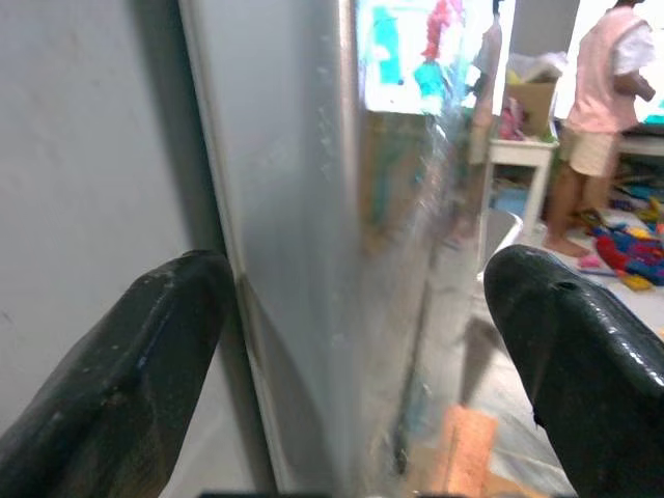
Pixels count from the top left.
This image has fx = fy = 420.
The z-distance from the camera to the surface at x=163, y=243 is 10.1 centimeters.
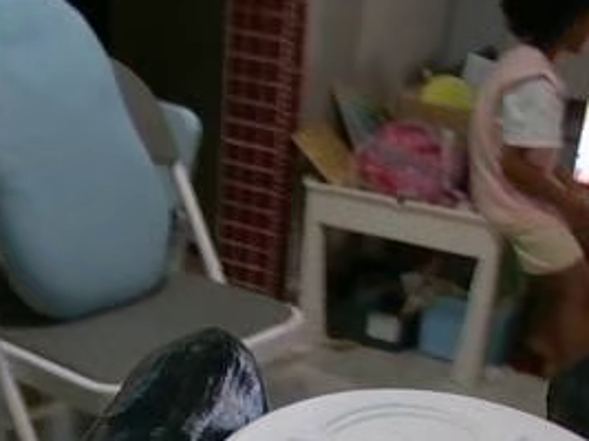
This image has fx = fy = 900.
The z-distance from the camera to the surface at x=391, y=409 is 7.4 centimeters.
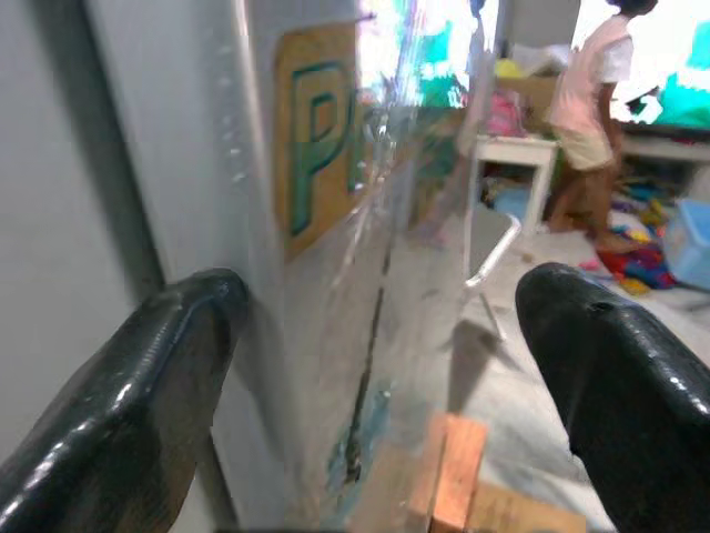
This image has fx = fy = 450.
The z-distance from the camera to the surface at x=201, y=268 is 10.0 centimeters.
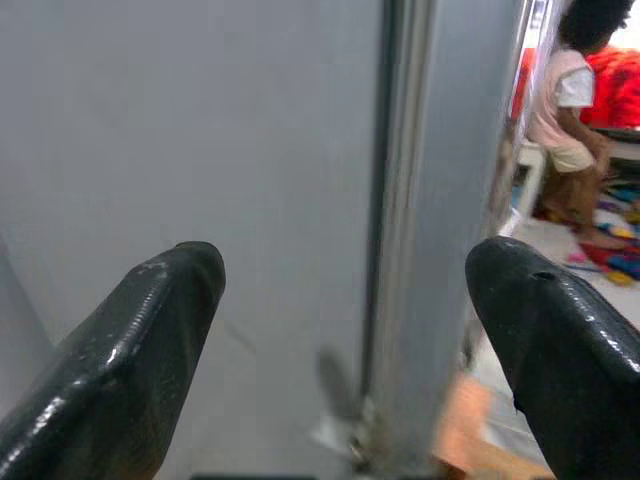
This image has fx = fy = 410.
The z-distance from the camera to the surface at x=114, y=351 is 6.0 centimeters.
